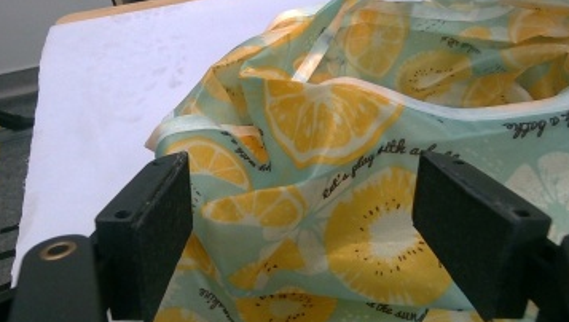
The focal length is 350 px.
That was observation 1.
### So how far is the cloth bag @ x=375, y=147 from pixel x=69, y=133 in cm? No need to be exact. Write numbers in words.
twenty-six centimetres

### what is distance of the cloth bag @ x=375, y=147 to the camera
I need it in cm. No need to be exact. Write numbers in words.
twelve centimetres

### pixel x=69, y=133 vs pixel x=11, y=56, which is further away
pixel x=11, y=56

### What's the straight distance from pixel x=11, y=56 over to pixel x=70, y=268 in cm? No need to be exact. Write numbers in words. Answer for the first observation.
one hundred fifty-eight centimetres

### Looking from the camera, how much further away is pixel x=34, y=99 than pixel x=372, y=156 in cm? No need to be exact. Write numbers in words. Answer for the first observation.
one hundred twelve centimetres

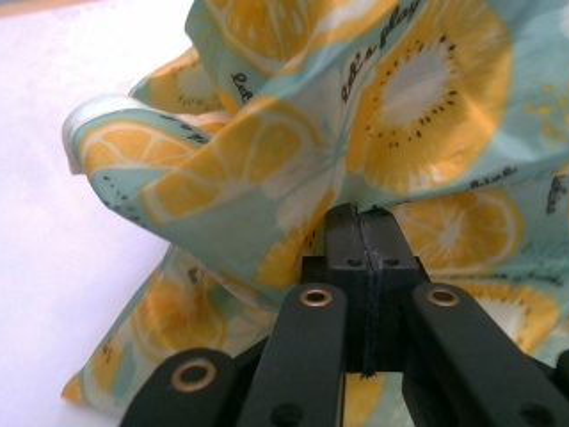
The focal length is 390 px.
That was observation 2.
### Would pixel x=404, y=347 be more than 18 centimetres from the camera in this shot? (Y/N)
N

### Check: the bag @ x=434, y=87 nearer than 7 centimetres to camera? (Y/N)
N

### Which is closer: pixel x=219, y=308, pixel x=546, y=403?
pixel x=546, y=403

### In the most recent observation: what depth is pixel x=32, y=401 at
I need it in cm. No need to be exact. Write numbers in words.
seventeen centimetres

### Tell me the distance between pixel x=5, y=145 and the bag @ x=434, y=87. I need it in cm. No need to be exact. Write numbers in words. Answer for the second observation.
twenty-nine centimetres

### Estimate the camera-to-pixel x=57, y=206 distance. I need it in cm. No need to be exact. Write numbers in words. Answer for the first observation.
twenty-two centimetres

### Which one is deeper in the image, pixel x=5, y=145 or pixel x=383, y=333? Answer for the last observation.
pixel x=5, y=145

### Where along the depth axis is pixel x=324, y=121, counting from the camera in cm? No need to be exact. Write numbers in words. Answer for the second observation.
nine centimetres

